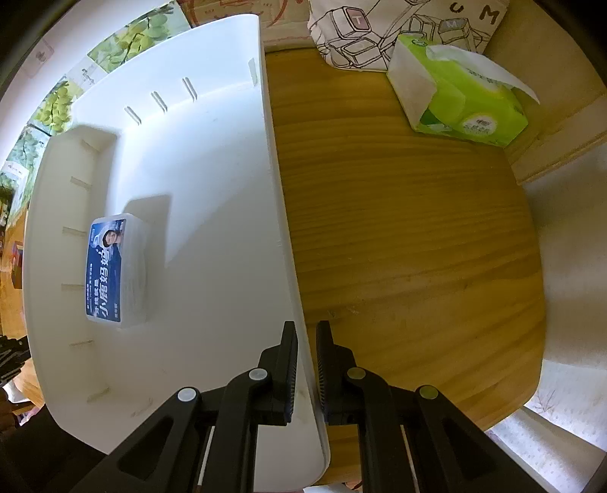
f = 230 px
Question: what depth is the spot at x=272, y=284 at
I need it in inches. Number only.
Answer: 6.4

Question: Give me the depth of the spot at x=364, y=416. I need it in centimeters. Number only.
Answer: 6.1

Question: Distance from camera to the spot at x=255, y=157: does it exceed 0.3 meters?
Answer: no

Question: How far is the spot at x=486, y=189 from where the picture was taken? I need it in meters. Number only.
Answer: 0.168

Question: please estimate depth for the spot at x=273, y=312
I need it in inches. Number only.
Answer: 6.3

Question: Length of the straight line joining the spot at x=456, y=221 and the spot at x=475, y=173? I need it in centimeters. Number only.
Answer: 6.5

